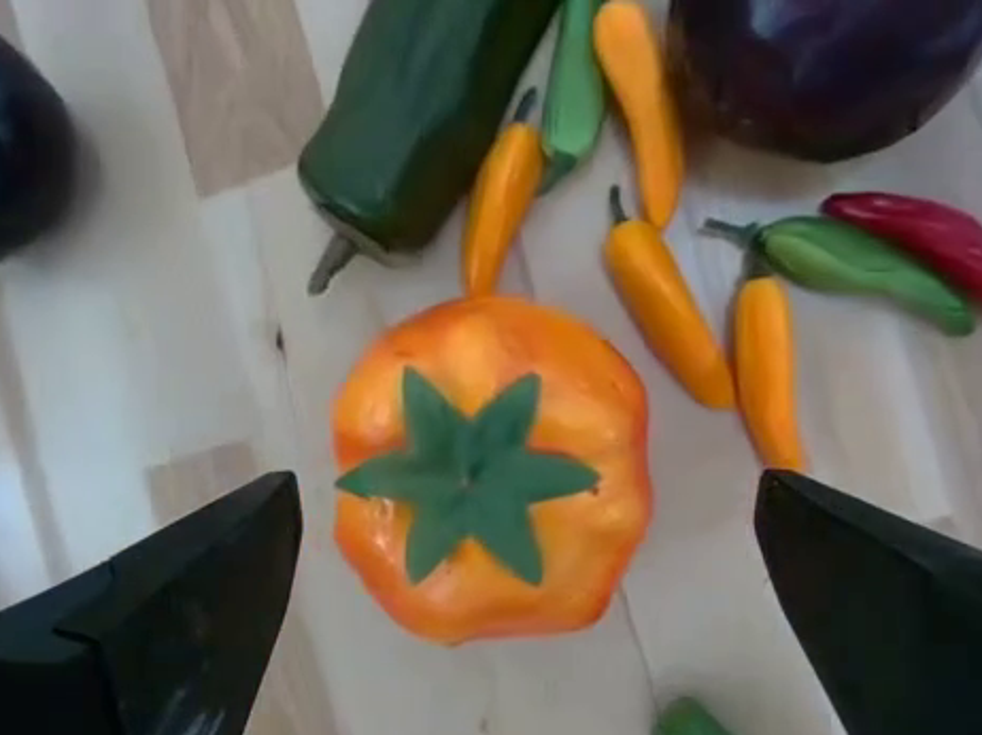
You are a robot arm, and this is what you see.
alignment move for the red vegetable near (x=936, y=232) (metres)? A rough figure will do. Number only. Use signs: + is right and down. +0.10, -0.03
How far ahead, along the approach direction, is the red vegetable near (x=936, y=232) from the gripper fingers (metres)? A rough figure will do. Number only. 0.07
